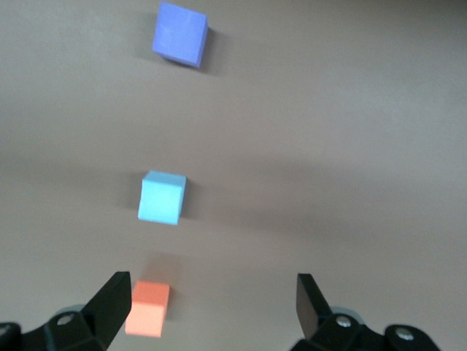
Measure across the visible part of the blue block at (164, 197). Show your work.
True size ≈ 6.1 cm
Endpoints: (141, 194), (182, 200)
Size in the image = √((182 − 141)² + (200 − 194)²) = 41 px
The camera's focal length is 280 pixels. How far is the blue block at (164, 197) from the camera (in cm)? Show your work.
Depth = focal length × true size ÷ size in the image = 280 × 6.1 ÷ 41 = 41.7 cm
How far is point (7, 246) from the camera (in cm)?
49.0
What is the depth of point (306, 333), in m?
0.130
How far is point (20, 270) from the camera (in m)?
0.504
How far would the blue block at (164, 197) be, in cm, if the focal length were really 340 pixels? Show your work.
Depth = focal length × true size ÷ size in the image = 340 × 6.1 ÷ 41 = 50.6 cm
